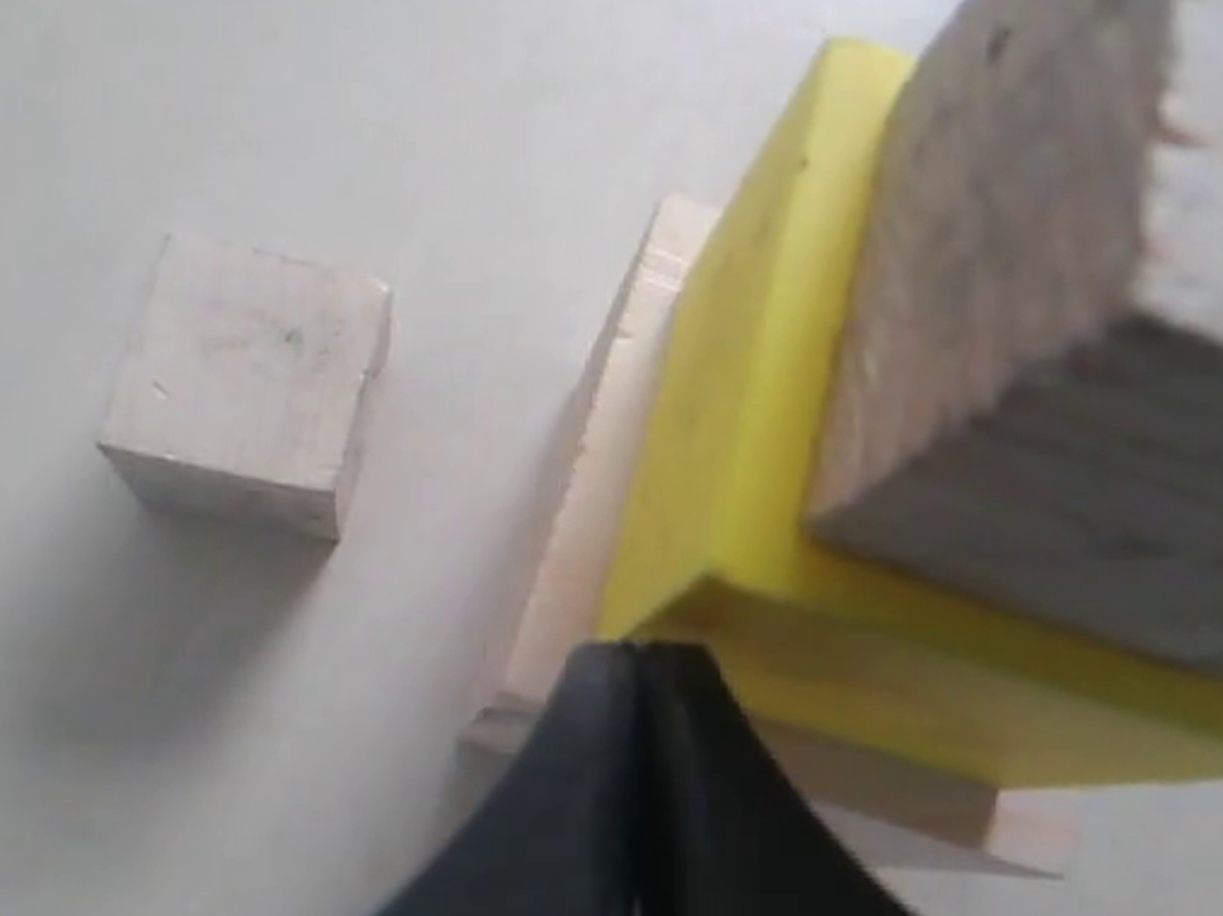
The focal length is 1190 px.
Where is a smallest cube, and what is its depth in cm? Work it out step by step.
Pixel: (252, 361)
Endpoints: (218, 512), (270, 254)
Apparent size = sqrt((270 - 218)**2 + (512 - 254)**2) = 263 px
Actual size ~ 4.7 cm
Distance from the camera = focal length * actual size / apparent size = 1190 * 4.7 / 263 = 21.3 cm
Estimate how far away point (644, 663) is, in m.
0.110
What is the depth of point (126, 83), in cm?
25.4
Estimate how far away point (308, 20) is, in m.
0.268
